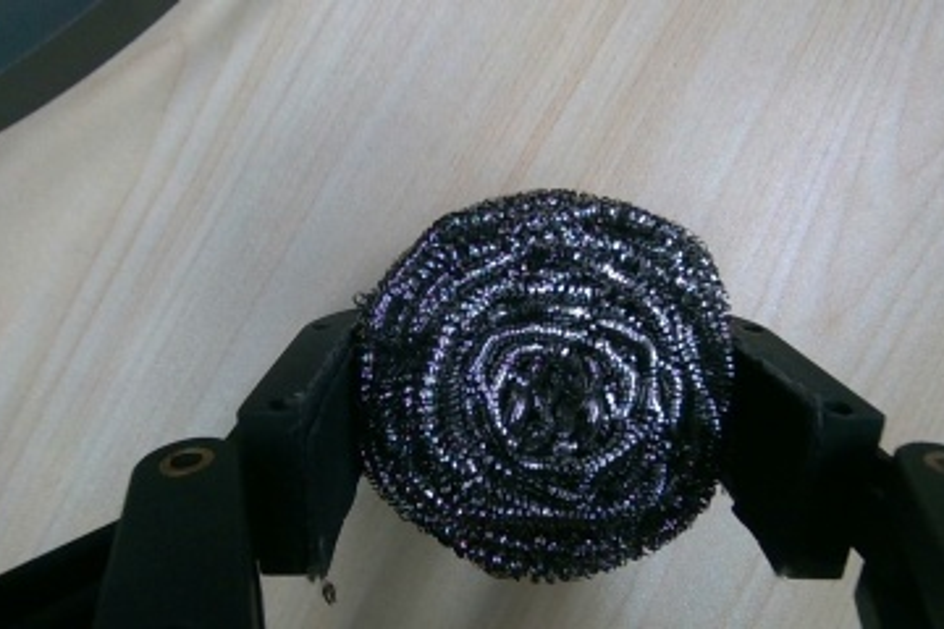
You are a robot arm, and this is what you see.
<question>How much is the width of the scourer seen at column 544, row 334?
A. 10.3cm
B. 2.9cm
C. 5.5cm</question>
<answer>C.</answer>
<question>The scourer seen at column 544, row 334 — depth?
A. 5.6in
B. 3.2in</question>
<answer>B.</answer>
